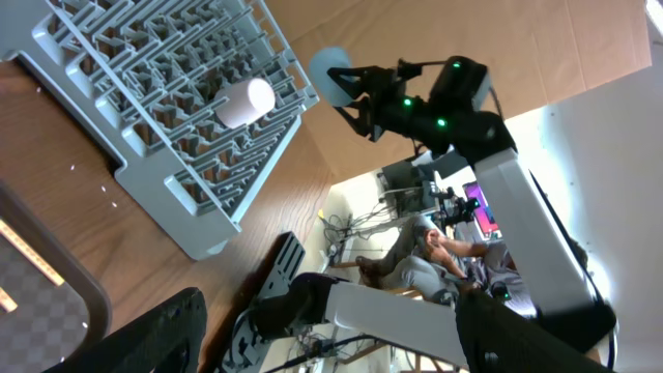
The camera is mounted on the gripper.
Do you think the surface at column 36, row 23 or the surface at column 588, row 101 is closer to the camera?
The surface at column 36, row 23

Which of these two is further from the camera: the surface at column 349, row 120, the surface at column 595, row 137?
The surface at column 595, row 137

The surface at column 377, row 199 — depth? A rough figure will do.
376 cm

How far from the surface at column 377, row 199 is the surface at column 107, row 216? A rough figure will do.
344 cm

How far is the surface at column 36, row 23 located from the surface at column 561, row 79? A rough figure will do.
93 cm

Find the distance between the surface at column 561, row 79 and the camera. A rough figure will do.
77 cm

What's the distance from my viewpoint to the surface at column 107, row 216? A rough figure will do.
40 cm

Could you tell me how far apart the surface at column 588, row 101 and the surface at column 595, row 137 really are? A rough figure will do.
35 cm

